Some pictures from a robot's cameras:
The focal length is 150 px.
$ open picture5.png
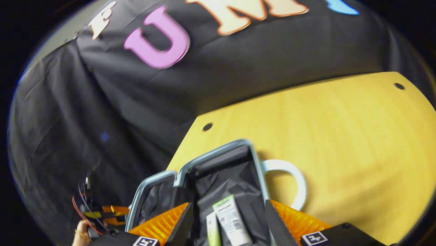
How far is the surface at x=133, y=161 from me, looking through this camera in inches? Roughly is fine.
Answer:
It's 32 inches away.
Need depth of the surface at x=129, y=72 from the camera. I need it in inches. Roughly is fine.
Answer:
27 inches or so.
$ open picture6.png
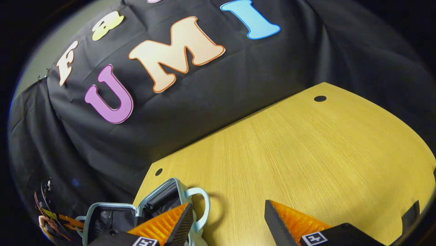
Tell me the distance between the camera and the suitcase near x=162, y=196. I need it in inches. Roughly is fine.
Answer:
Depth: 17 inches.
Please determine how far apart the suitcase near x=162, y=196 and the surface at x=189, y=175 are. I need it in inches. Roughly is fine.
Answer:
Just about 6 inches.
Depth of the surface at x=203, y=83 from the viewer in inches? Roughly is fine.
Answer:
26 inches from the camera.
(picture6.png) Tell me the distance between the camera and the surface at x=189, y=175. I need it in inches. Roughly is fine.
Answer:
About 22 inches from the camera.
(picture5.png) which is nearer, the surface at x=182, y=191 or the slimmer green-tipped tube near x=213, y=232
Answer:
That's the slimmer green-tipped tube near x=213, y=232.
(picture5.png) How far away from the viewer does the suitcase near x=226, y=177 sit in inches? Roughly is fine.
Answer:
Roughly 14 inches.
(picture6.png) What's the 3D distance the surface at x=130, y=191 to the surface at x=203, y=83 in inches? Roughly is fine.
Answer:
43 inches
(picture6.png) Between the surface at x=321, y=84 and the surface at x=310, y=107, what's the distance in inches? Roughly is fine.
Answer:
Around 11 inches, point to point.
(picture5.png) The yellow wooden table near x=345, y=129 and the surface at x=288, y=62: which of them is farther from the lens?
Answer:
Looks like the surface at x=288, y=62.
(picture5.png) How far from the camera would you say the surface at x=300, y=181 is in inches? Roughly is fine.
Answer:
That's 10 inches.
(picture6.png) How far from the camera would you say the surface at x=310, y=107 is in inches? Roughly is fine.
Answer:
Looks like 22 inches.
